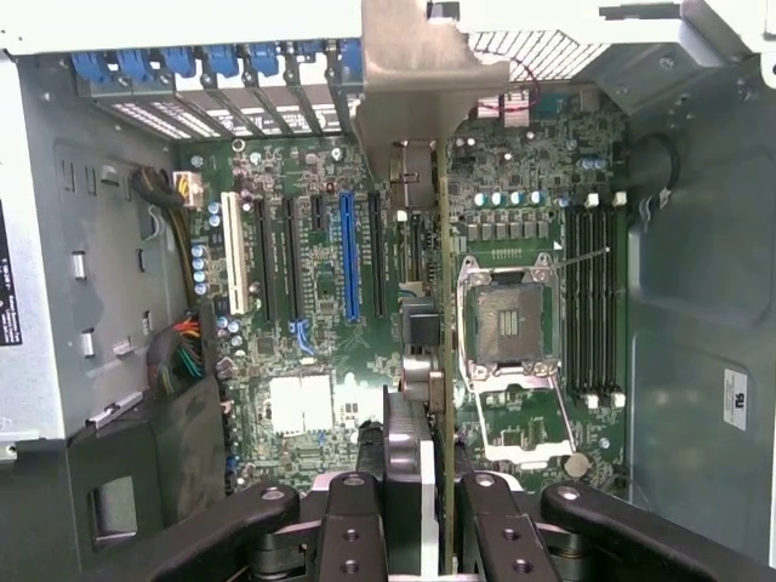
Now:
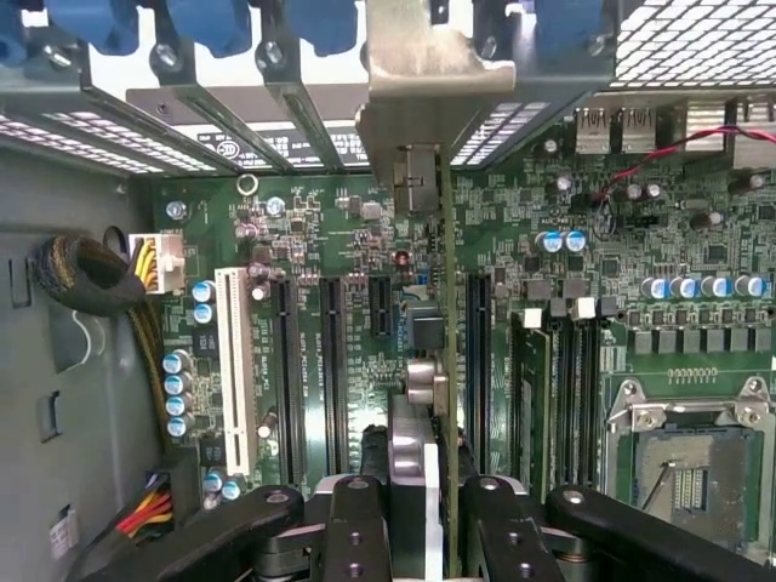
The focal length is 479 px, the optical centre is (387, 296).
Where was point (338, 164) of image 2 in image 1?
[291, 132]
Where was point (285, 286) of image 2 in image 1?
[262, 203]
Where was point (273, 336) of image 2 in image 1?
[256, 235]
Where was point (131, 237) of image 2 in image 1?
[174, 173]
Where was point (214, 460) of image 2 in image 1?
[222, 309]
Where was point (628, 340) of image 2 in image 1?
[466, 232]
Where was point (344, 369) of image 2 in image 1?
[299, 253]
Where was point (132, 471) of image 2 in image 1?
[176, 307]
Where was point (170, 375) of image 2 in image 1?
[195, 258]
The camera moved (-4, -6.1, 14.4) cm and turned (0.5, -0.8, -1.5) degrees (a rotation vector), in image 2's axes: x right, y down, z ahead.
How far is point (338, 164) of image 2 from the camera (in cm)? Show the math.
In image 1: (291, 132)
Lens distortion: small
Without the rotation = (291, 132) rotated by (-0.5, 0.8, 1.5) degrees = (302, 135)
Shift in x = 302 - 338 = -36 px
Pixels from centre = 302 - 387 = -85 px
Depth = (focal length * move right - pixels from centre * move ahead) / shift = (479 * (-4) - (-85) * 14.4) / (-36) = (-1916 - (-1224)) / (-36) = -692 / (-36) = 19.2 cm
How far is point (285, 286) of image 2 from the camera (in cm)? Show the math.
In image 1: (262, 203)
Lens distortion: small
Without the rotation = (262, 203) rotated by (-0.5, 0.8, 1.5) degrees = (272, 205)
Shift in y = 205 - 286 = -81 px
Pixels from centre = 205 - 296 = -91 px
Depth = (focal length * move down - pixels from centre * move ahead) / shift = (479 * (-6.1) - (-91) * 14.4) / (-81) = (-2921.9 - (-1310.4)) / (-81) = -1611.5 / (-81) = 19.9 cm
